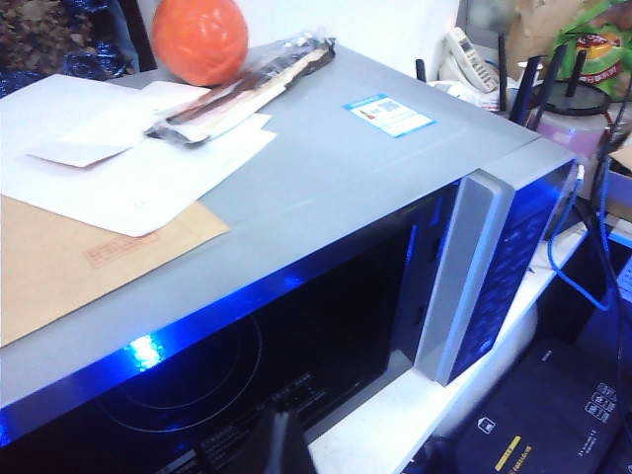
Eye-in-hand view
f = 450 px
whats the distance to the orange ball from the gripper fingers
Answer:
0.316 metres
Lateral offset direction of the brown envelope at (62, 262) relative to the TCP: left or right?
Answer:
left
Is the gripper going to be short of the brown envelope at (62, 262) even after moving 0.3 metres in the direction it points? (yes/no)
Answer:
no
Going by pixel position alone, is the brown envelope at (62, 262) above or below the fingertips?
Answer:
above
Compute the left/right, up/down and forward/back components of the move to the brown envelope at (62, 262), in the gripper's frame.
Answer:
0.120 metres to the left, then 0.038 metres down, then 0.121 metres forward
